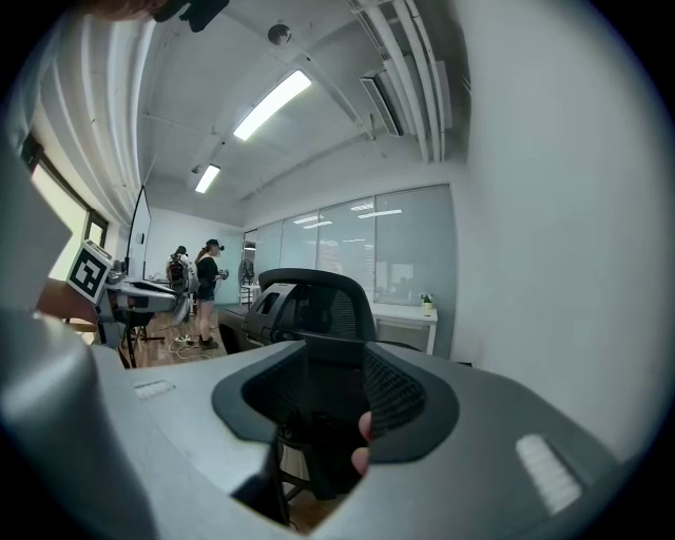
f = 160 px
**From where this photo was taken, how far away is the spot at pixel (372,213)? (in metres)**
2.279 m

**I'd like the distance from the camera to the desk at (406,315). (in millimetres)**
1452 mm

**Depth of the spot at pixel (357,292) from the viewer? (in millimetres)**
323 mm

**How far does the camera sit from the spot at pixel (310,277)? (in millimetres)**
316 mm

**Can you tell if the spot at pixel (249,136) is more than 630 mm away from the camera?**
yep

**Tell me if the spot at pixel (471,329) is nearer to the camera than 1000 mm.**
nope

